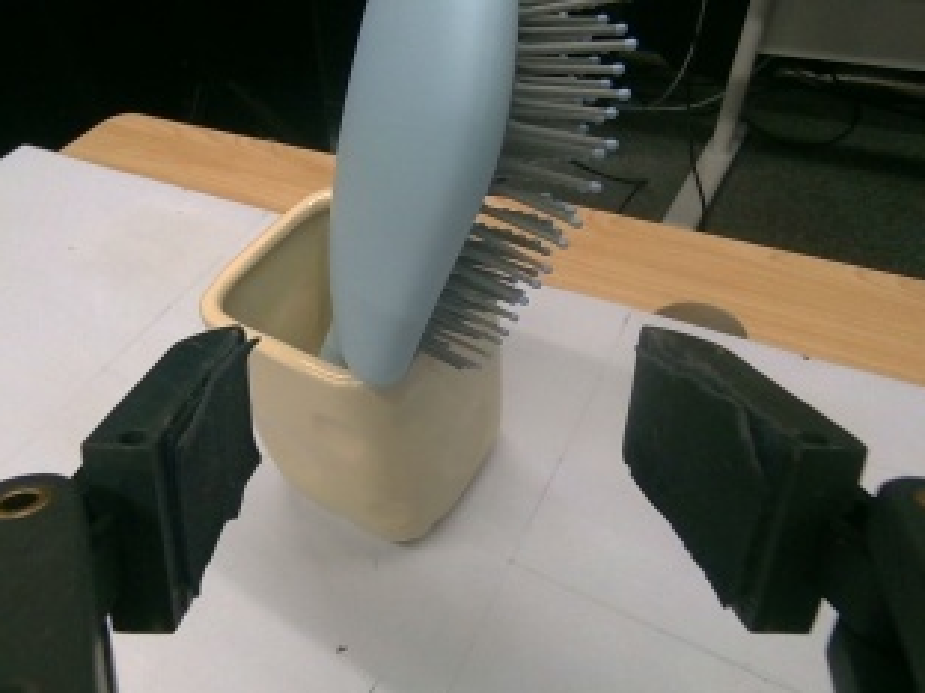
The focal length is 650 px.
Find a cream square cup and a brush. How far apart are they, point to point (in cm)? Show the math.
Cream square cup: at (379, 450), depth ~ 20.2 cm
Brush: at (483, 96), depth ~ 10.8 cm
Offset in the image plane ~ 7.5 cm
Depth offset = 20.2 - 10.8 = 9.4 cm
Total distance = sqrt(offset in the image plane**2 + depth offset**2) = sqrt(7.5**2 + 9.4**2) = 12.0 cm
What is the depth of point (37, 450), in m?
0.323
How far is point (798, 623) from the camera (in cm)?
7.5
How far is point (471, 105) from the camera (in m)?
0.108
